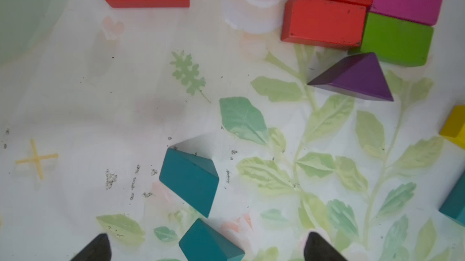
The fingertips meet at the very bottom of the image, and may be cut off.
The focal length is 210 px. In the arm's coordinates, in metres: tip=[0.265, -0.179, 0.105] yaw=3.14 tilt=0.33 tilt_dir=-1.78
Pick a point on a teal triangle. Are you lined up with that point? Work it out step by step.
Teal triangle: pixel (189, 180)
Spot straight below the gripper: (205, 187)
Offset right in the picture ≈ -0.012 m
Offset up in the picture ≈ 0.001 m
Picture right, in the arm's axes = (cos(yaw), sin(yaw)) = (cos(3.14), sin(3.14)) = (-1.000, 0.002)
Picture up, in the arm's axes = (-sin(yaw), cos(yaw)) = (-0.002, -1.000)
Move = offset right × picture right + offset up × picture up = -0.012 × (-1.000, 0.002) + 0.001 × (-0.002, -1.000) = (0.012, -0.001) m
New position = tip + move = (0.265, -0.179) + (0.012, -0.001) = (0.277, -0.180) m
Distance to move = √(0.012² + (-0.001)²) = 0.012 m
Lined up (within 0.02 m)? 0.012 < 0.02, so yes
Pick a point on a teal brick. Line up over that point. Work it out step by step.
Teal brick: pixel (211, 253)
Spot straight below the gripper: (205, 187)
Offset right in the picture ≈ 0.005 m
Offset up in the picture ≈ -0.062 m
Picture right, in the arm's axes = (cos(yaw), sin(yaw)) = (cos(3.14), sin(3.14)) = (-1.000, 0.002)
Picture up, in the arm's axes = (-sin(yaw), cos(yaw)) = (-0.002, -1.000)
Move = offset right × picture right + offset up × picture up = 0.005 × (-1.000, 0.002) + (-0.062) × (-0.002, -1.000) = (-0.005, 0.062) m
New position = tip + move = (0.265, -0.179) + (-0.005, 0.062) = (0.260, -0.117) m
Distance to move = √((-0.005)² + 0.062²) = 0.062 m
Lined up to begin with (within 0.02 m)? 0.062 ≥ 0.02, so no
